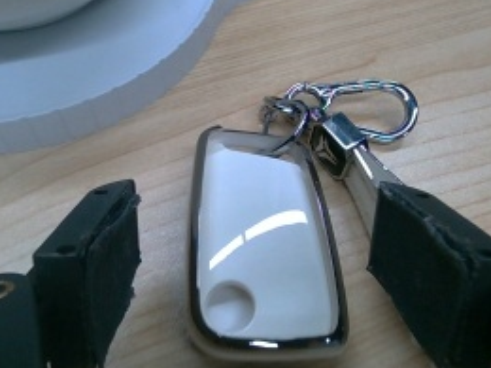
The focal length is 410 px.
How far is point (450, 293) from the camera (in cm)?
7.1
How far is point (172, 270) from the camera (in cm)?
12.0
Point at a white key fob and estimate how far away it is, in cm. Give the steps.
Pixel: (269, 314)
Endpoints: (189, 244), (333, 244)
Size in pixels = 333 - 189 = 144 px
True size: about 3.9 cm
Depth = focal length * true size / size in pixels = 410 * 3.9 / 144 = 11.1 cm
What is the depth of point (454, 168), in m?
0.140
